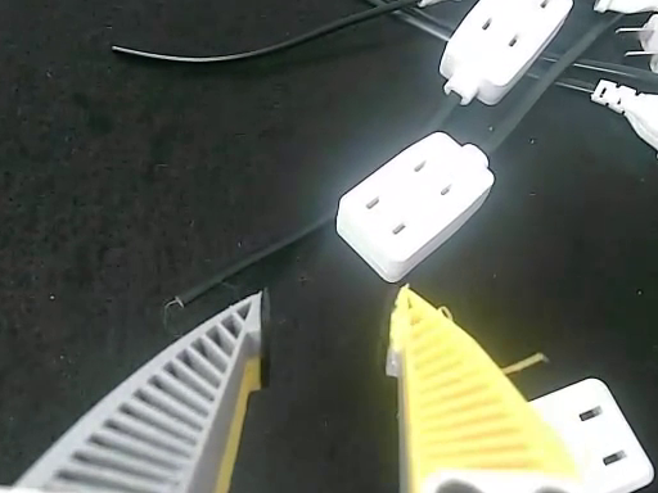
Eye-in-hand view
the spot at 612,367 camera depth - 184 mm
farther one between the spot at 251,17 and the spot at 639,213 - The spot at 251,17
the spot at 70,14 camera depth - 244 mm
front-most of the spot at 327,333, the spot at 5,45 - The spot at 327,333
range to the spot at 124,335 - 183 mm
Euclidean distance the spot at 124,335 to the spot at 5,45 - 139 mm
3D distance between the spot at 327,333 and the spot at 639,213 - 120 mm
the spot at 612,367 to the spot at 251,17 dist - 192 mm
